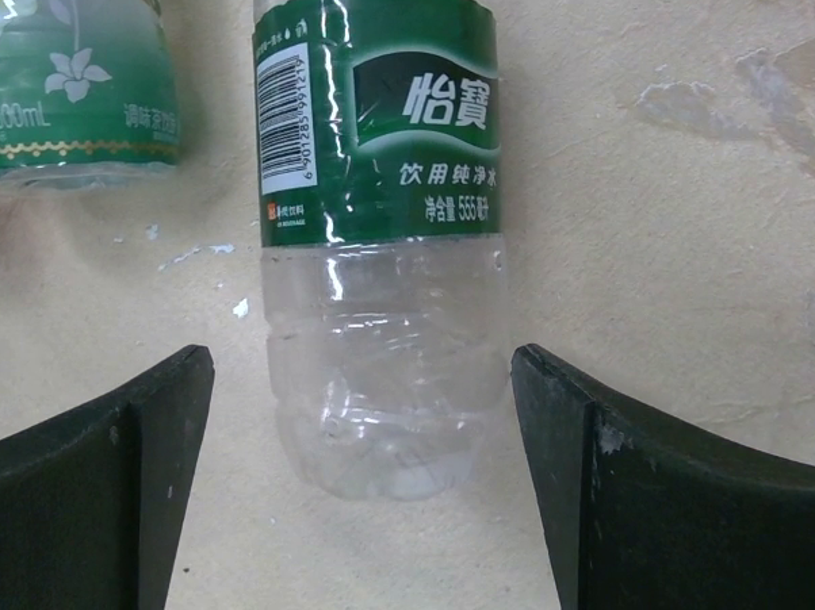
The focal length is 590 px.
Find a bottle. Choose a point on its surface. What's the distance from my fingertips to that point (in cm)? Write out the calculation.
Where the fingertips would meet: at (361, 355), depth ≈ 15.0 cm
Bottle: at (374, 41), depth ≈ 12.5 cm
Ahead = object depth − fingertip depth = 12.5 − 15.0 = -2.5 cm
Right of the fingertips ≈ 0.3 cm
Down from the fingertips ≈ -7.0 cm
Straight-line distance = √(ahead² + right² + down²) = √((-2.5)² + 0.3² + (-7.0)²) = 7.4 cm
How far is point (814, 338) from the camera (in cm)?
16.7
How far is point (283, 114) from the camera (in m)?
0.13
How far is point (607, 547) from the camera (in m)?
0.09
